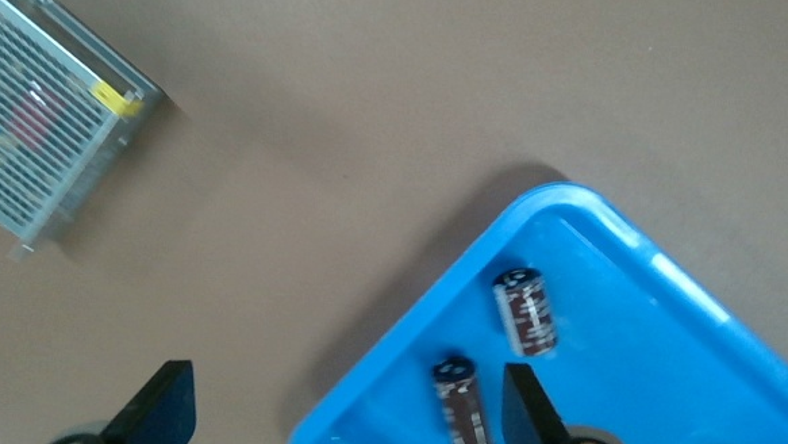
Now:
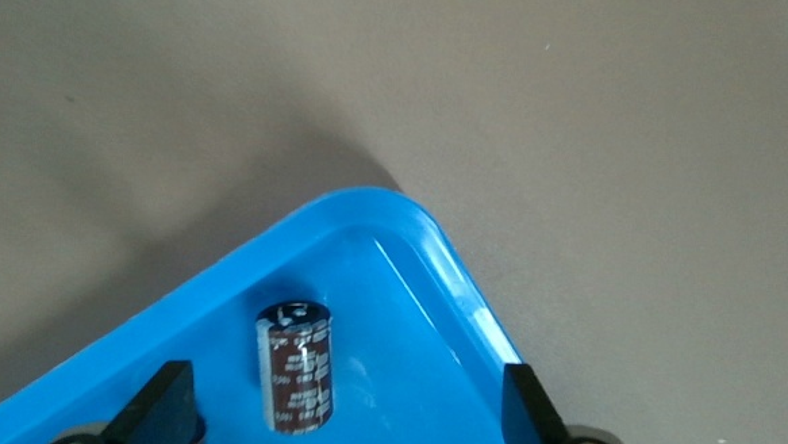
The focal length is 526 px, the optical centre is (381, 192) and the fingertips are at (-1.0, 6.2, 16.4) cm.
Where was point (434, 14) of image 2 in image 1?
[560, 53]
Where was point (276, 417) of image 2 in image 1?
[522, 346]
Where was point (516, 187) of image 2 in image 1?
[653, 153]
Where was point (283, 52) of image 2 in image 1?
[465, 110]
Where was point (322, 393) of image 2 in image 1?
[548, 325]
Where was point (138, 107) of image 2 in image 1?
[385, 172]
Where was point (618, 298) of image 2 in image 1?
[761, 215]
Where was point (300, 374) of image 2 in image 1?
[531, 315]
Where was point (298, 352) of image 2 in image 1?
[525, 301]
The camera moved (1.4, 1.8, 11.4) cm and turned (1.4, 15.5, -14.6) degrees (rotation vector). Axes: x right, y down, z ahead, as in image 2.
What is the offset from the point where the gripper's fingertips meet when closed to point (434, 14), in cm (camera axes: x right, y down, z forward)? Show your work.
Match in image 1: (560, 53)
Lens distortion: small
Without the rotation = (560, 53) rotated by (-1.4, -15.5, 14.6) degrees = (437, 103)
Parallax in y = 103 - 14 = 89 px
Pixels from centre = 103 - 192 = -89 px
Depth = (focal length * move down - pixels from centre * move ahead) / parallax = (526 * 1.8 - (-89) * 11.4) / 89 = (946.8 - (-1014.6)) / 89 = 1961.4 / 89 = 22.0 cm
Right of the camera = (x - centre x) * depth / focal length = (434 - 381) * 22.0 / 526 = 2.2 cm
Down from the camera = (y - centre y) * depth / focal length = (14 - 192) * 22.0 / 526 = -7.4 cm
Offset = (right, down, depth) - fingertips = (2.2, -7.4, 22.0) - (-1.0, 6.2, 16.4) = (3.2, -13.6, 5.6) cm
Between the fingers? no
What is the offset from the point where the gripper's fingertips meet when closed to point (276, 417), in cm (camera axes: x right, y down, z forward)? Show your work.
Match in image 1: (522, 346)
Lens distortion: small
Without the rotation = (522, 346) rotated by (-1.4, -15.5, 14.6) degrees = (335, 368)
Parallax in x = 335 - 276 = 59 px
Pixels from centre = 335 - 381 = -46 px
Depth = (focal length * move right - pixels from centre * move ahead) / parallax = (526 * 1.4 - (-46) * 11.4) / 59 = (736.4 - (-524.4)) / 59 = 1260.8 / 59 = 21.4 cm
Right of the camera = (x - centre x) * depth / focal length = (276 - 381) * 21.4 / 526 = -4.3 cm
Down from the camera = (y - centre y) * depth / focal length = (417 - 192) * 21.4 / 526 = 9.2 cm
Offset = (right, down, depth) - fingertips = (-4.3, 9.2, 21.4) - (-1.0, 6.2, 16.4) = (-3.3, 3.0, 5.0) cm
Between the fingers? no
